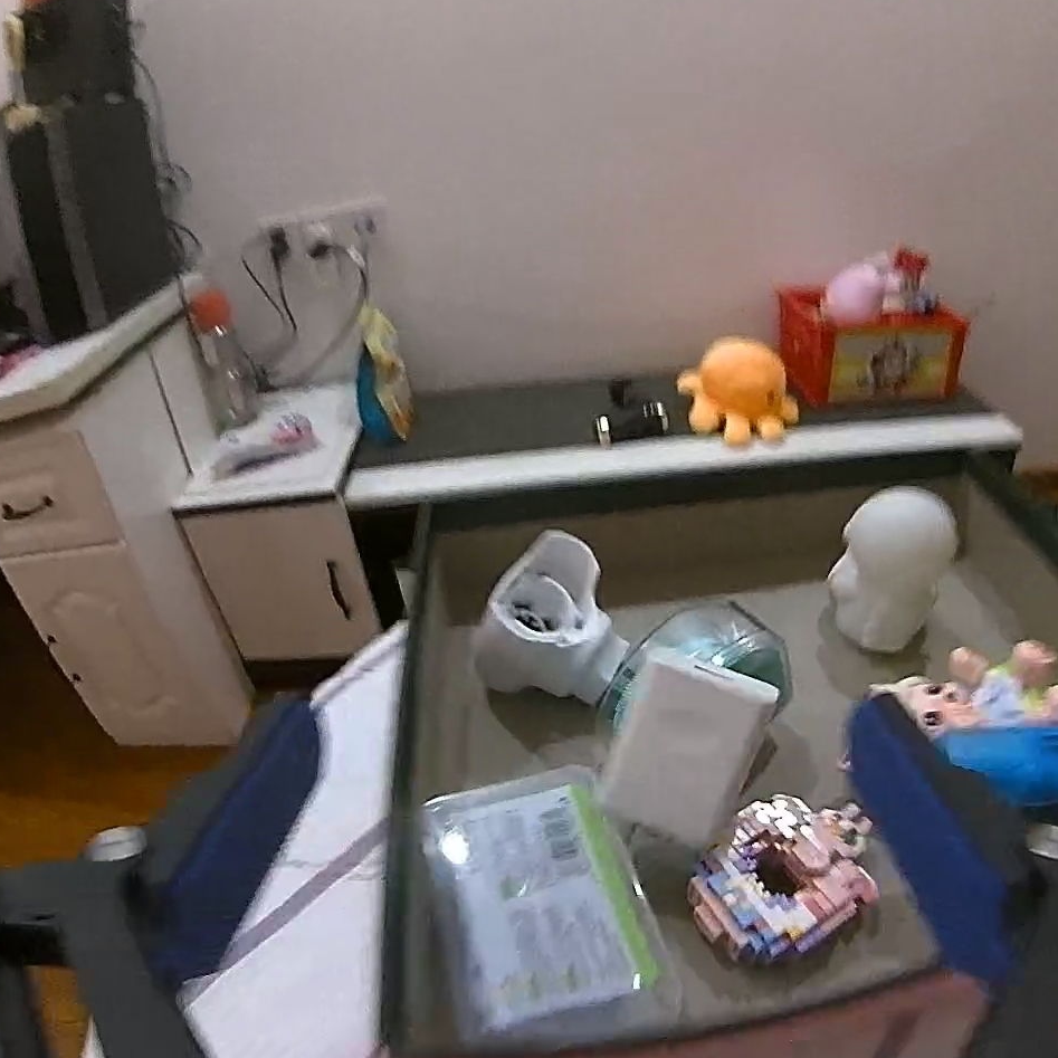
Looking at the blue Point Liner highlighter located at (x=1054, y=761) and the pink brick model located at (x=781, y=884), the camera sits closer to the blue Point Liner highlighter.
Between the white USB charger located at (x=686, y=750) and the orange octopus located at (x=736, y=403), the one that comes first in depth is the white USB charger.
The dark storage box located at (x=401, y=778) has a depth from the camera of 7 inches.
The span of the orange octopus located at (x=736, y=403) from edge to edge is 7 inches.
